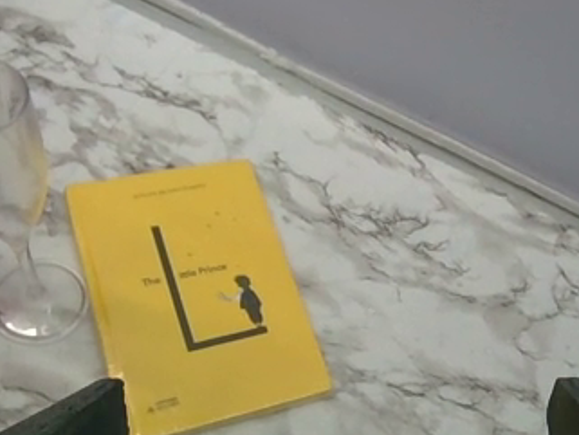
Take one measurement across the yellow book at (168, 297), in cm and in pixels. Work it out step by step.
True size ≈ 14.7 cm
Endpoints: (96, 317), (287, 265)
Size in the image = √((287 − 96)² + (317 − 265)²) = 198 px
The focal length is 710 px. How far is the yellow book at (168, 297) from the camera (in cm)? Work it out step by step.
Distance = focal length × true size / size in the image = 710 × 14.7 / 198 = 52.7 cm
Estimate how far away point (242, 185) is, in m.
0.588
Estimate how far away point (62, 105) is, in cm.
59.9
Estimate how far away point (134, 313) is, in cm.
51.2
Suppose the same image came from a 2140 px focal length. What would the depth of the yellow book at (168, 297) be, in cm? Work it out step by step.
Distance = focal length × true size / size in the image = 2140 × 14.7 / 198 = 158.9 cm
